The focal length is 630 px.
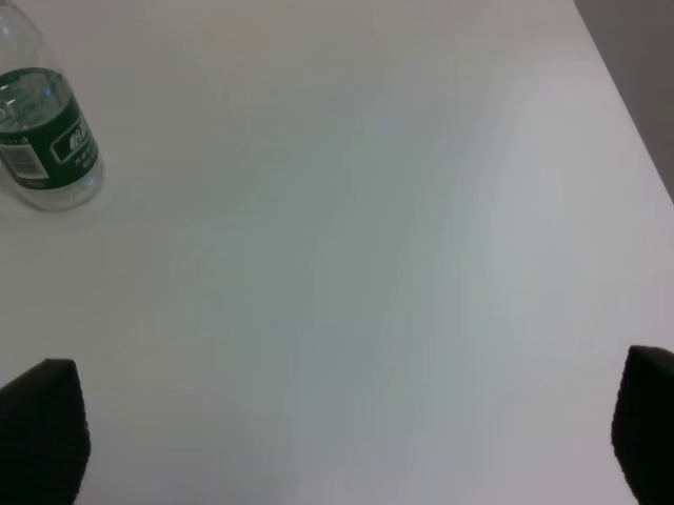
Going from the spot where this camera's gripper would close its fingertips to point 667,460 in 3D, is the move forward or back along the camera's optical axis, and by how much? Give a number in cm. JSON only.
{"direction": "back", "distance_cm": 2.1}

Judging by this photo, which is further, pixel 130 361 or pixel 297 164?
pixel 297 164

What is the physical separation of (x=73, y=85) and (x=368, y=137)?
0.24 meters

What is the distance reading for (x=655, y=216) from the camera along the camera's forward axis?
433 mm

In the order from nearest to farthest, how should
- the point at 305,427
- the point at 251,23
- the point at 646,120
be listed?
the point at 305,427
the point at 251,23
the point at 646,120

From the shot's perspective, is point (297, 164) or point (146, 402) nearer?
point (146, 402)

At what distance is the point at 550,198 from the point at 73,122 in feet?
1.04

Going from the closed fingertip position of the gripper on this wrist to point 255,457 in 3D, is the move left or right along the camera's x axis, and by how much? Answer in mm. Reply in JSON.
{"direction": "left", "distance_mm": 46}

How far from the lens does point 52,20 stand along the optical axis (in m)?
0.57

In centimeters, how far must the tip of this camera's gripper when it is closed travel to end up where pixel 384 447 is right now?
23.0

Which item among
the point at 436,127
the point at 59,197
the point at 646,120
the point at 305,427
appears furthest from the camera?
the point at 646,120

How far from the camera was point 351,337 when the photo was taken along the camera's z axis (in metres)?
0.38

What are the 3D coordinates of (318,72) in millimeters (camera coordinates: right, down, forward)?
(-13, -153, 529)

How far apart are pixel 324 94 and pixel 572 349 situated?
0.901 feet

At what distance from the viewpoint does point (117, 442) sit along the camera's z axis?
337 millimetres

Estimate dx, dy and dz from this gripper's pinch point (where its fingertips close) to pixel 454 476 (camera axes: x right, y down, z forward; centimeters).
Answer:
(5.7, 8.2, 20.9)

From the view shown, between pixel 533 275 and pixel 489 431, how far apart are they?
11.2 centimetres

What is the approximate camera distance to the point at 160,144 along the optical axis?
0.48 meters

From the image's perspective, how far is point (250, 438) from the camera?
13.43 inches

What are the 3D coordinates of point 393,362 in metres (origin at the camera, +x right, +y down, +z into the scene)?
(0.034, 0.062, 0.368)

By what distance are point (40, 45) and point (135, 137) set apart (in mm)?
120

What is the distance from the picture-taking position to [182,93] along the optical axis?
1.685ft

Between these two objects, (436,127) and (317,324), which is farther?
(436,127)

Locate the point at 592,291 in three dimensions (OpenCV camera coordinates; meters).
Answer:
(0.160, 0.022, 0.397)

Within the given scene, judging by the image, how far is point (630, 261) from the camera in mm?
410

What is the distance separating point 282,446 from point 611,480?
9.63 inches

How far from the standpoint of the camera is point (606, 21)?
0.73 m
